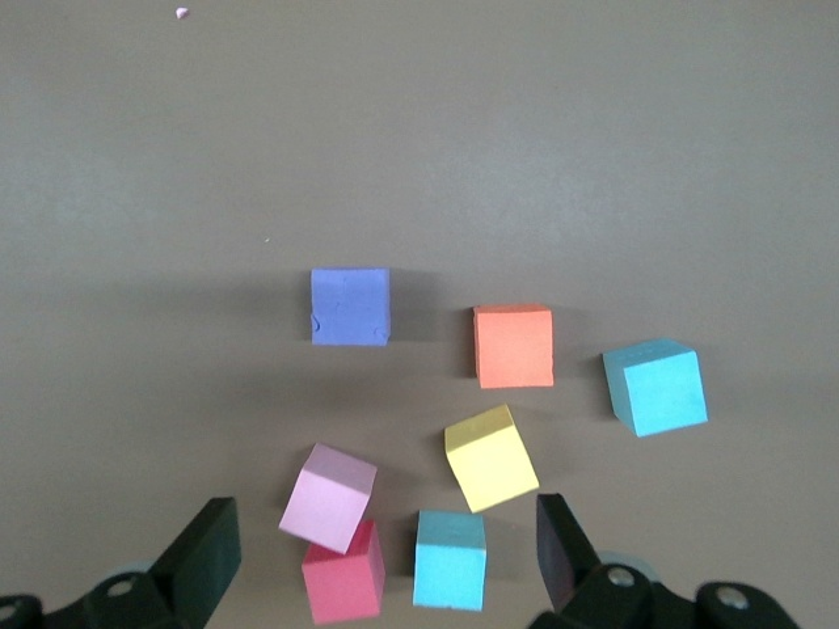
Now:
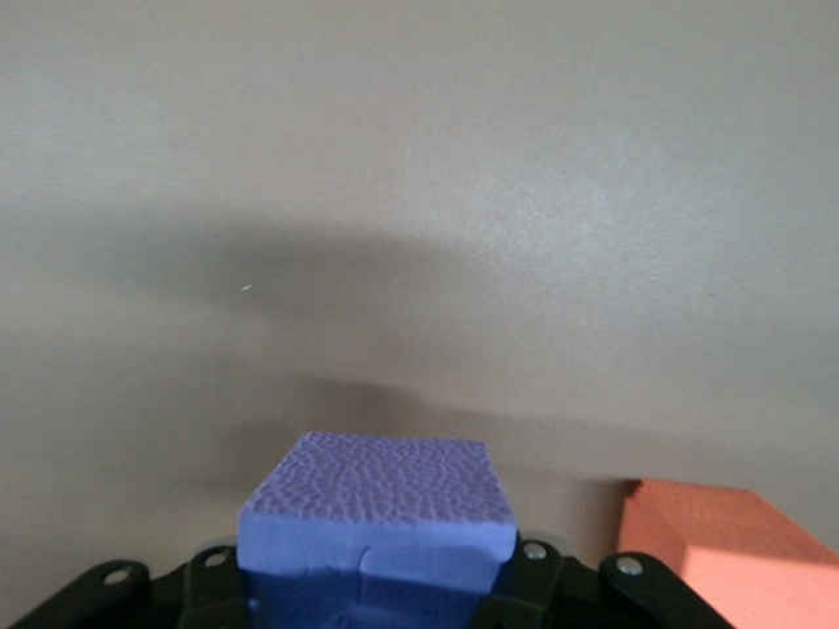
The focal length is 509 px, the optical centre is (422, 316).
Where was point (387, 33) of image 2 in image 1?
[317, 104]
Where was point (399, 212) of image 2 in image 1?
[337, 189]
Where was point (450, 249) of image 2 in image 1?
[365, 203]
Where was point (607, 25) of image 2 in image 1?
[420, 83]
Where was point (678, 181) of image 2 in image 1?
[469, 151]
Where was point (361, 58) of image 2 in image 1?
[307, 118]
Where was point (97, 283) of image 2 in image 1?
[195, 249]
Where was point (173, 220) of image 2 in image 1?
[229, 211]
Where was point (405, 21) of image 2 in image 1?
[325, 97]
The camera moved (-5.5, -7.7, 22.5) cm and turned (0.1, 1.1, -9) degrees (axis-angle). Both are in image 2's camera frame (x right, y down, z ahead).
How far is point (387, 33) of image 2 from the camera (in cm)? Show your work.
Same point in image 1: (317, 104)
Lens distortion: small
Without the rotation = (317, 104) rotated by (-0.1, -1.1, 9) degrees = (341, 90)
Parallax in y = 90 - 33 = 57 px
Pixels from centre = 90 - 316 = -226 px
Depth = (focal length · move down - pixels from centre · move ahead) / parallax = (509 · (-7.7) - (-226) · 22.5) / 57 = (-3919.3 - (-5085)) / 57 = 1165.7 / 57 = 20.5 cm
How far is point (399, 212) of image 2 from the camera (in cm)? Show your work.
Same point in image 1: (337, 189)
Lens distortion: small
Without the rotation = (337, 189) rotated by (-0.1, -1.1, 9) degrees = (348, 177)
Parallax in x = 348 - 399 = -51 px
Pixels from centre = 348 - 422 = -74 px
Depth = (focal length · move right - pixels from centre · move ahead) / parallax = (509 · (-5.5) - (-74) · 22.5) / (-51) = (-2799.5 - (-1665)) / (-51) = -1134.5 / (-51) = 22.2 cm
